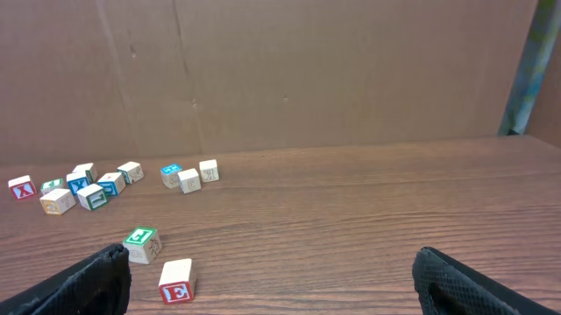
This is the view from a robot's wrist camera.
Moving at the same steady speed straight from the camera, which could the gripper reach first, the blue-faced cube located at (170, 171) or the white-sided cube located at (178, 279)?
=> the white-sided cube
With y pointing up, when moving the mouse from the green-faced cube located at (143, 244) to the blue-faced cube located at (170, 171), is the vertical offset positive or negative?
=> positive
To stretch a string straight from the camera to one object, which needs the shorter string, the white-sided cube located at (178, 279) or the blue-faced cube located at (170, 171)?
=> the white-sided cube
Say the green-faced cube located at (143, 244) is blown rightward. Does it drift toward the middle or the edge of the image?
=> the middle
